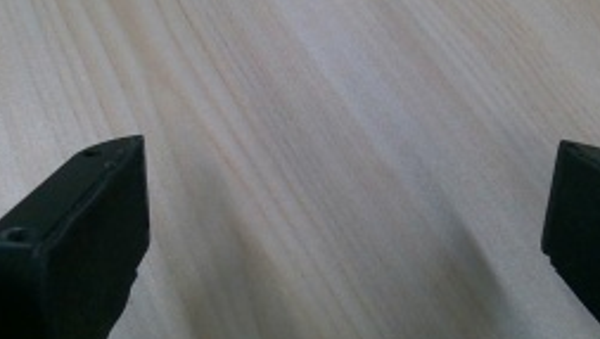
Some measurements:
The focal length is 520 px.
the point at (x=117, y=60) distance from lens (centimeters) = 13.7
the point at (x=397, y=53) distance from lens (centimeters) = 14.2
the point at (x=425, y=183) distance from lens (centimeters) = 13.1
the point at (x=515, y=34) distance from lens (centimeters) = 14.6
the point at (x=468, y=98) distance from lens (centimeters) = 13.9
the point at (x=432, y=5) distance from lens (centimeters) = 14.7
